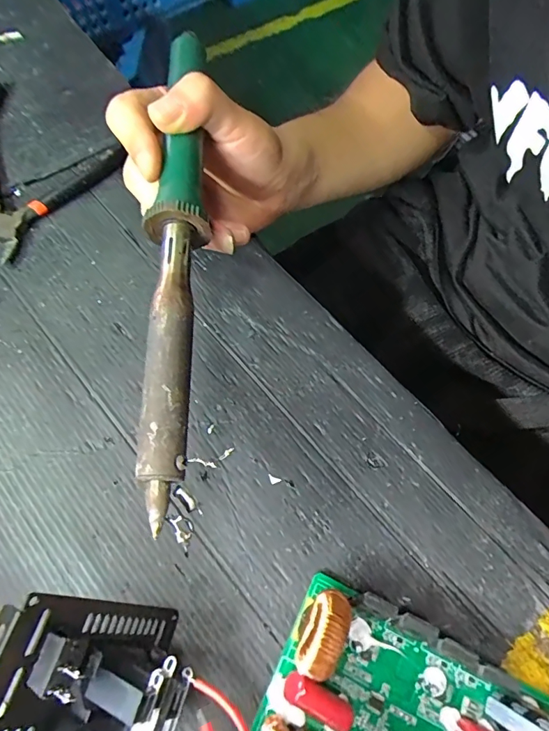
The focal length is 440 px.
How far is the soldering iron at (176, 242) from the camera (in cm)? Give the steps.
Edge pixels: (180, 34), (160, 528)
Physical size parallel to the image plane ≈ 23.9 cm
Size in the image = √((180 − 160)² + (528 − 34)²) = 494 px
Depth = focal length × physical size ÷ size in the image = 440 × 23.9 ÷ 494 = 21.3 cm
